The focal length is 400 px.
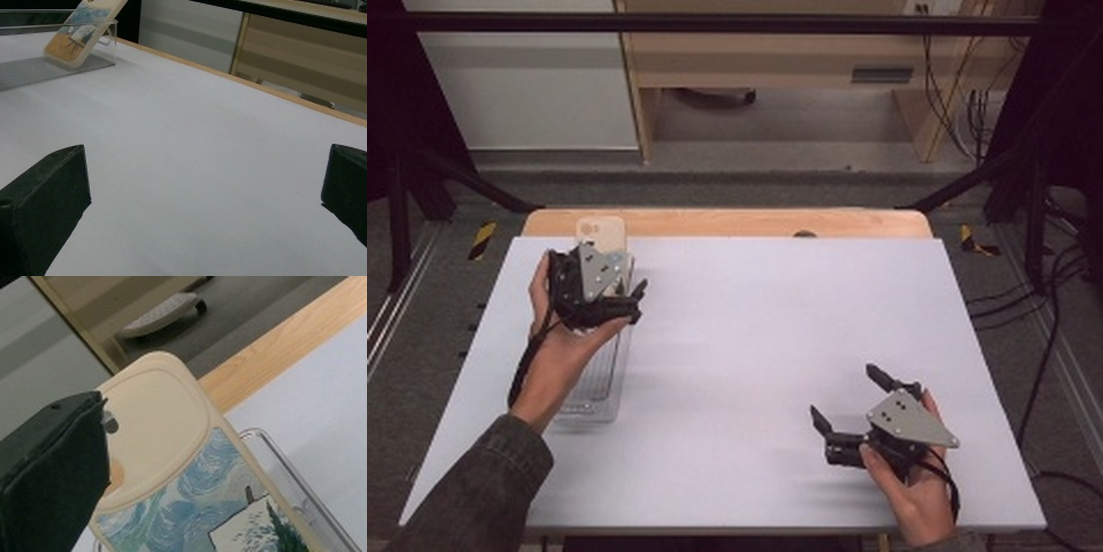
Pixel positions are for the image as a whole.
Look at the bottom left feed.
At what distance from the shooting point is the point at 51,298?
4.065 feet

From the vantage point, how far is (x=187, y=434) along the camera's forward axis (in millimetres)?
194

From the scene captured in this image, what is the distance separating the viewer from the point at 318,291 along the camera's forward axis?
1507 millimetres

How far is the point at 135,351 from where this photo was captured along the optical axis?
76.30 inches

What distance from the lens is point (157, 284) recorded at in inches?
52.03

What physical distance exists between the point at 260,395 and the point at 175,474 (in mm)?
158

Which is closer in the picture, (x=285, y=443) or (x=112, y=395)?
(x=112, y=395)

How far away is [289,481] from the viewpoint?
0.844 feet

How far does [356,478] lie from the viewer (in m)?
0.233

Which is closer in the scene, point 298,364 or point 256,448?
point 256,448

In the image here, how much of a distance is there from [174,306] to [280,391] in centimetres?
158.0

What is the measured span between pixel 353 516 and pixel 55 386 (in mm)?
1254

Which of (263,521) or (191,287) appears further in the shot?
(191,287)

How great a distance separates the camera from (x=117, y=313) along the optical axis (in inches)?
52.60

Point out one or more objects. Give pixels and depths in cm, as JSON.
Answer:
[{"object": "phone case", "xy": [207, 518], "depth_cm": 18.6}]

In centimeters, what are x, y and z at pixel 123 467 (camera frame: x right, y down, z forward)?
(-2.8, 2.5, 19.8)

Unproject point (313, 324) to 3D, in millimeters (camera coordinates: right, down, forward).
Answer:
(133, -92, 388)

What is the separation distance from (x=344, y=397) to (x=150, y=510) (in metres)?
0.168
